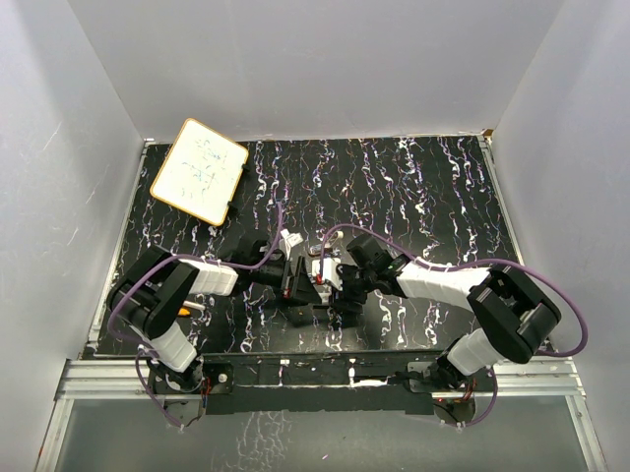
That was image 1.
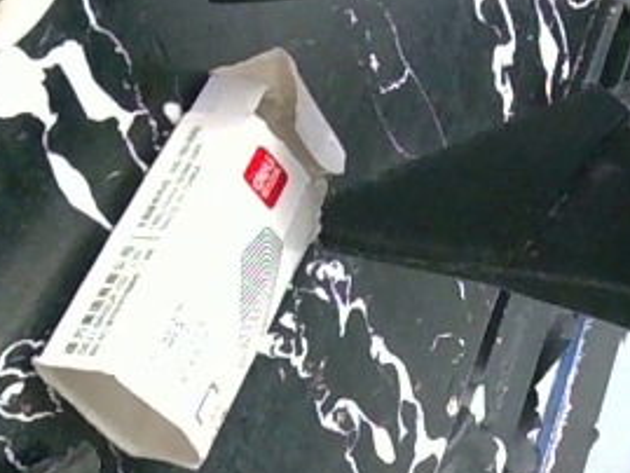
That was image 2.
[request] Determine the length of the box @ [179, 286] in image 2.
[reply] ~2.8 inches
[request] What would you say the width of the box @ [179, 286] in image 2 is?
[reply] ~1.2 inches
